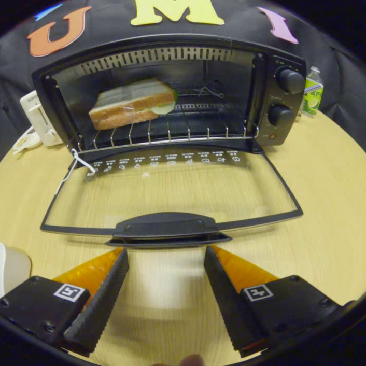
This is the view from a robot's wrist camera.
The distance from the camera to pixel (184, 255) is 15 centimetres.
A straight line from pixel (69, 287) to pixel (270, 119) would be 27 centimetres long.
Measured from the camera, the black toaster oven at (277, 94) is 15 centimetres away.
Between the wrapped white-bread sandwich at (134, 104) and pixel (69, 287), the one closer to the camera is pixel (69, 287).
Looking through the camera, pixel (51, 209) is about 15 centimetres away.
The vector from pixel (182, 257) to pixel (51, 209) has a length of 16 centimetres.
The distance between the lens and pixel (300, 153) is 24 centimetres.
